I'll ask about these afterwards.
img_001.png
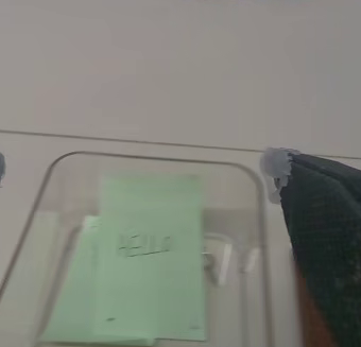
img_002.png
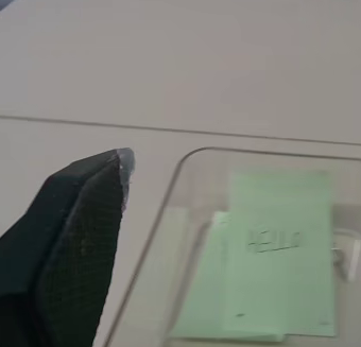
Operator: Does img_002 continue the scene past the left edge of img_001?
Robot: yes
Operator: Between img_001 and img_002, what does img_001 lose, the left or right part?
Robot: left
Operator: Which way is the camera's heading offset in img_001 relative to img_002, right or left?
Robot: right
